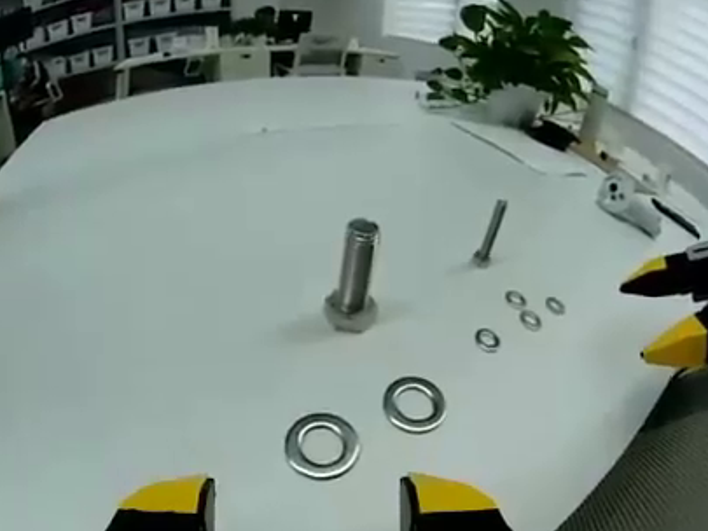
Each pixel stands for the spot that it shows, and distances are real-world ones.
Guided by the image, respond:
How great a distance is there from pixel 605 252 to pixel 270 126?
531 millimetres

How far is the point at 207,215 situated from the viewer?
1.072ft

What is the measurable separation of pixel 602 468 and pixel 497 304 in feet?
0.49

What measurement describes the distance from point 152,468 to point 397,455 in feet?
0.41

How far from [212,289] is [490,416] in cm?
20.2

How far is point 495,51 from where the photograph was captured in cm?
78.5

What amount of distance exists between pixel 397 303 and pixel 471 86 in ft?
2.47

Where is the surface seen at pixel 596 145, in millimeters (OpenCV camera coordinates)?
(792, -409, 965)

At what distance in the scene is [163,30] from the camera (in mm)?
3606

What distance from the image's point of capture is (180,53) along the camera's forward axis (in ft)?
7.74

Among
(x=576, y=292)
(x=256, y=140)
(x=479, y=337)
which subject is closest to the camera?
(x=479, y=337)

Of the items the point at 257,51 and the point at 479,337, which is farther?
the point at 257,51

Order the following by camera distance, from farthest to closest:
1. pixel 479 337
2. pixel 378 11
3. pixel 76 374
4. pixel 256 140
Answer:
pixel 378 11, pixel 256 140, pixel 479 337, pixel 76 374

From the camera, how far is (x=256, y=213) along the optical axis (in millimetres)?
336

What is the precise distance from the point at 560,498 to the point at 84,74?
5302 millimetres

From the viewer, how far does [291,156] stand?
0.46 m

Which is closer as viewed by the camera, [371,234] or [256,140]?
[371,234]

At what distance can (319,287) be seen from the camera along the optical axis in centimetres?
26.3

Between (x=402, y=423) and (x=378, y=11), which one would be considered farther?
(x=378, y=11)

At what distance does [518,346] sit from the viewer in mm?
242

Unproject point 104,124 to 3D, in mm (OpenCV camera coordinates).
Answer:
(-503, -319, 607)

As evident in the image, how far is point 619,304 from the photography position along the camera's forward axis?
1.016ft

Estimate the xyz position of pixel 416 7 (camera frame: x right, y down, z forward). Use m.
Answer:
(0.736, -2.657, 3.090)
